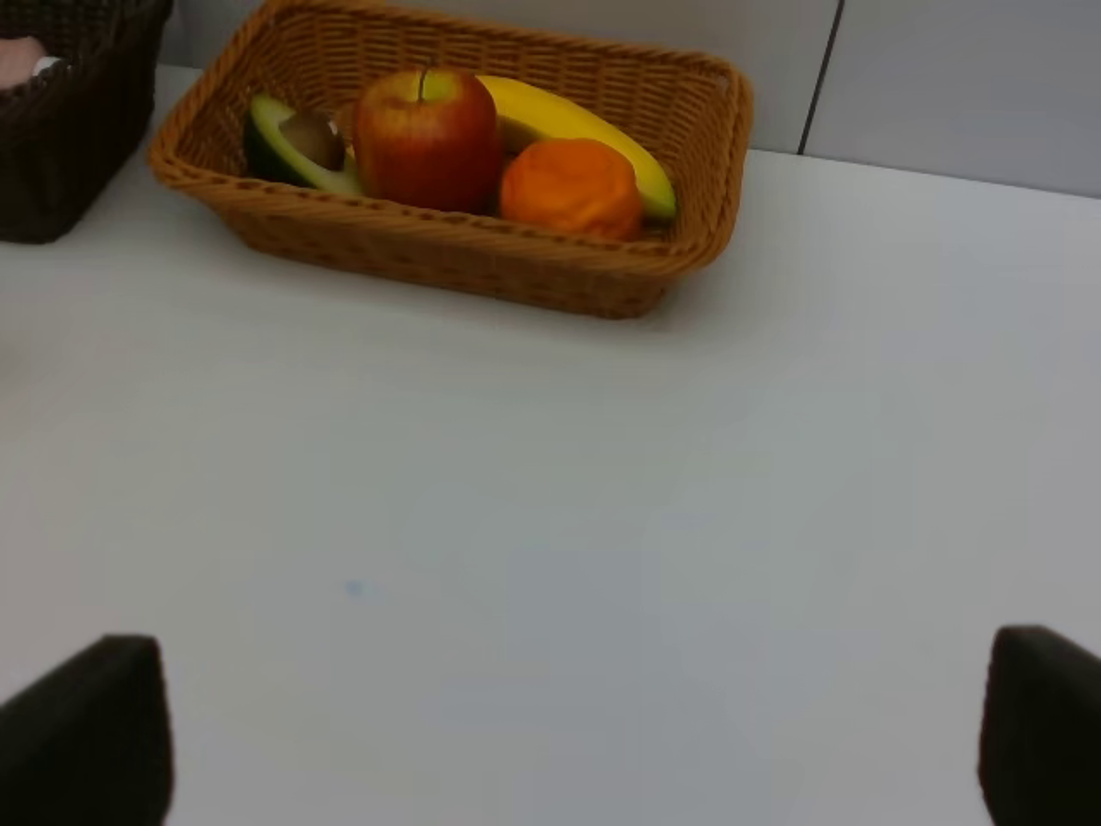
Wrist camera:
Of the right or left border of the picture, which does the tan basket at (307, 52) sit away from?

Right.

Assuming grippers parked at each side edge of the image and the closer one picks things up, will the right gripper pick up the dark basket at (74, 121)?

No.

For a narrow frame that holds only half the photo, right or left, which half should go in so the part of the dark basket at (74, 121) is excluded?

Right.

